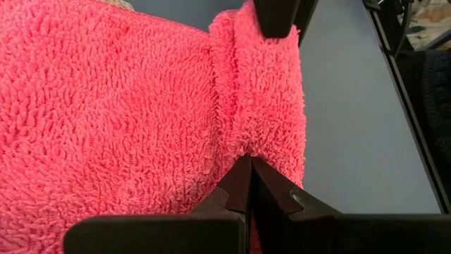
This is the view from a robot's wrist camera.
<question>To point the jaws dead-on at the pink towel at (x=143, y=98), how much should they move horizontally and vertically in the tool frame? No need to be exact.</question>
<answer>5 cm left, 3 cm up.</answer>
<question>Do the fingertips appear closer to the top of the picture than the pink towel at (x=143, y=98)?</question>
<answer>No.</answer>
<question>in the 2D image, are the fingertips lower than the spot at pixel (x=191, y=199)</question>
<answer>No.</answer>
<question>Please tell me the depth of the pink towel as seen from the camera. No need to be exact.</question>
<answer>11 cm.</answer>
